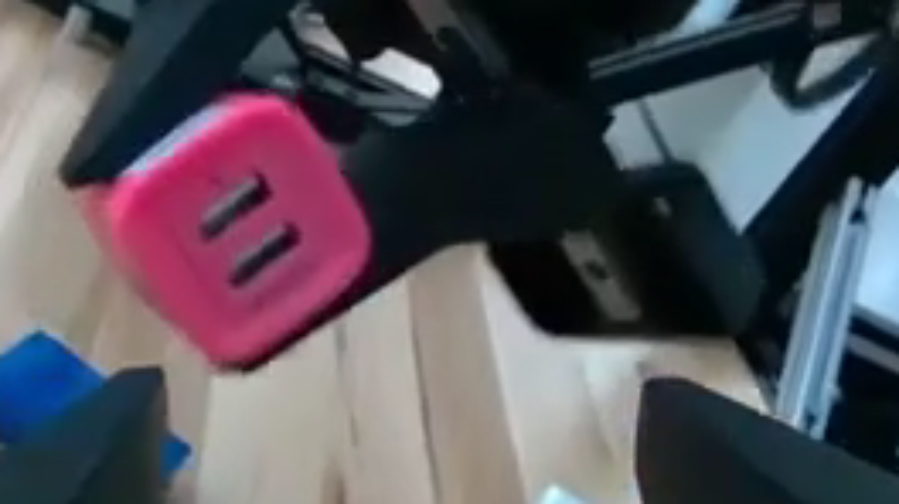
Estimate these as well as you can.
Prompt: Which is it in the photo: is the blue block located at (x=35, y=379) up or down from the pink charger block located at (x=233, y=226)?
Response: Down.

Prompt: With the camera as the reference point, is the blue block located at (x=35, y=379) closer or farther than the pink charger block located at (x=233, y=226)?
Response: Farther.

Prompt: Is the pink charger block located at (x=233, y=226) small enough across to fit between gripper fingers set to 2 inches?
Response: Yes.

